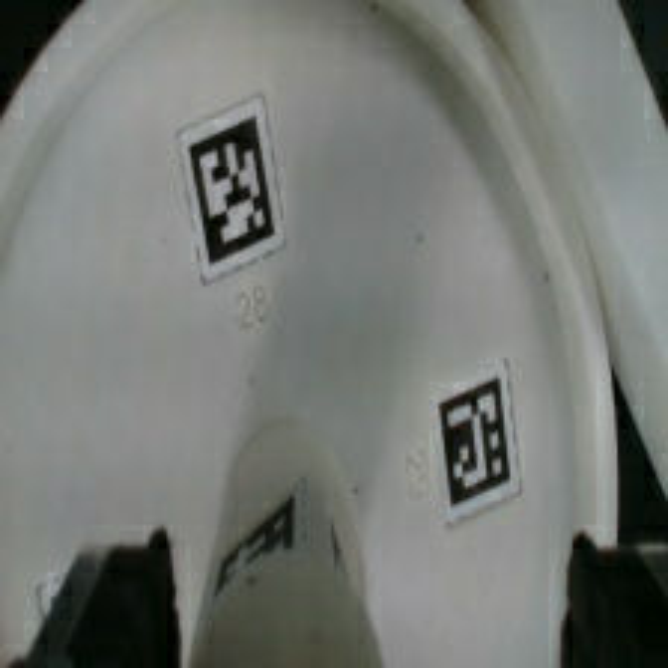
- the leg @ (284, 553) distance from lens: 4 inches
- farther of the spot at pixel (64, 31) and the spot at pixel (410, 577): the spot at pixel (410, 577)
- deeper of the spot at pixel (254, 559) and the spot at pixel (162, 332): the spot at pixel (162, 332)
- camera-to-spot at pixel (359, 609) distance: 4 inches
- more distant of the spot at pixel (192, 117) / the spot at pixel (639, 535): the spot at pixel (639, 535)
